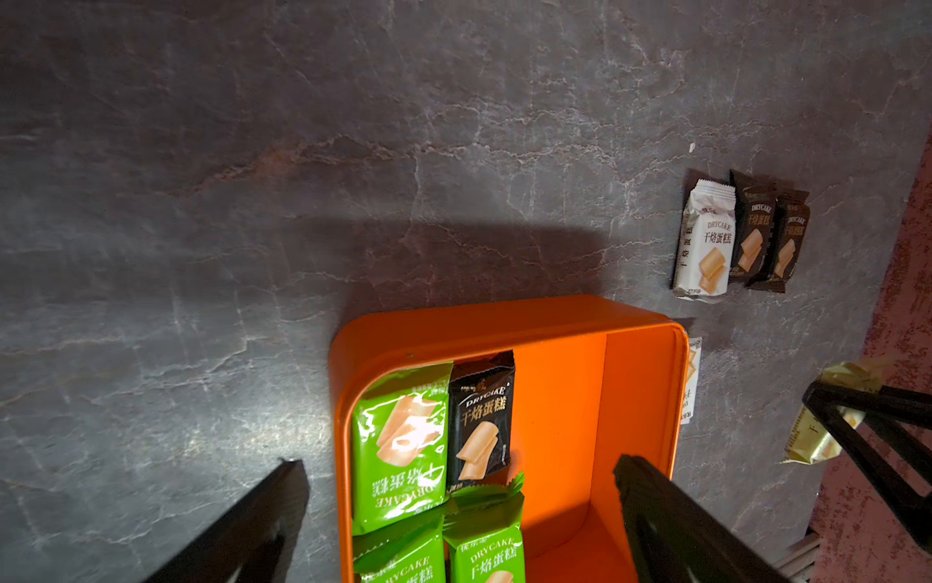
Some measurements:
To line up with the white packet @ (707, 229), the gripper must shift right.
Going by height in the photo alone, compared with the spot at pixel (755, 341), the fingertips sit lower.
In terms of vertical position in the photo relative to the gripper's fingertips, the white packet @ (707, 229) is further up.
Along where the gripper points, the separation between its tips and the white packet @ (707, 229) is 0.174 metres.
